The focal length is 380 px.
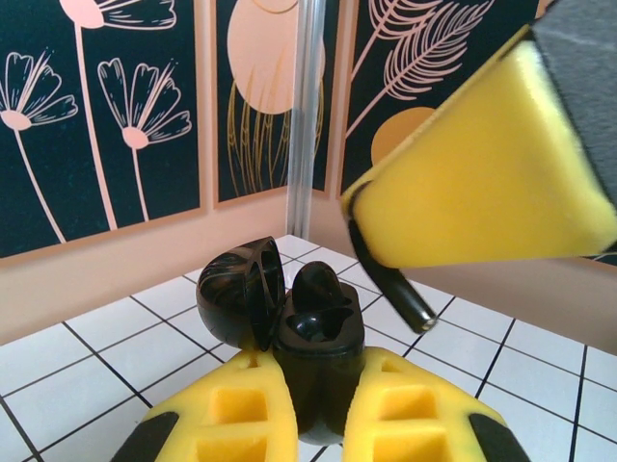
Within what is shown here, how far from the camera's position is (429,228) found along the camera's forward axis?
67mm

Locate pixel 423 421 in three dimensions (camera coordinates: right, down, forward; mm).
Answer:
(19, 30, 60)

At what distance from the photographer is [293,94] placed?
0.824m

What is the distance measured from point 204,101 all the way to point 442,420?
2.192 feet

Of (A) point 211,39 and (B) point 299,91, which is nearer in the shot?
(A) point 211,39

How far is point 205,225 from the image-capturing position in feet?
2.370

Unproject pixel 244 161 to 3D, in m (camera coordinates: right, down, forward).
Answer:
(-0.124, -0.144, 0.760)

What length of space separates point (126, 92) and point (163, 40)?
0.322 ft

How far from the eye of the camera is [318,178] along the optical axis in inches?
34.84

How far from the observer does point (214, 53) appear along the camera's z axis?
0.637m

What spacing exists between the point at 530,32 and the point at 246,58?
713 millimetres

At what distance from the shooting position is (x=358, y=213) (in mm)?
74

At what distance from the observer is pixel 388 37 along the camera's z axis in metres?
0.708

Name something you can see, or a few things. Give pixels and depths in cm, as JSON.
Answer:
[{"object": "white tiled floor", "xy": [87, 365], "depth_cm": 46.3}]

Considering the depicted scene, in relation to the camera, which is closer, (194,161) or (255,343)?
(255,343)

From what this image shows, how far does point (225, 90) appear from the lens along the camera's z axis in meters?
0.674

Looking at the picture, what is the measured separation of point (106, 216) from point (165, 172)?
116mm

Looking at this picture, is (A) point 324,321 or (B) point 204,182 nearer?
(A) point 324,321
